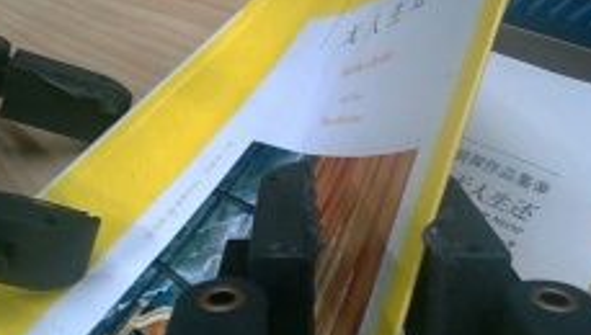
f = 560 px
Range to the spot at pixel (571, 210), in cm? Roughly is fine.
The spot at pixel (571, 210) sits about 14cm away.
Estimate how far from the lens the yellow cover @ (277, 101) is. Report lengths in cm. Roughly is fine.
Roughly 18cm from the viewpoint.
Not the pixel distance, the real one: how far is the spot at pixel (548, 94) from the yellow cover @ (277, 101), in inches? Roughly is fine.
About 3in.
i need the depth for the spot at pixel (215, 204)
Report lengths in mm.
159mm from the camera.
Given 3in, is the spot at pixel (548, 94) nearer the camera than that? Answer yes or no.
no
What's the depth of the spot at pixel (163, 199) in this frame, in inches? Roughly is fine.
It's about 7in away.
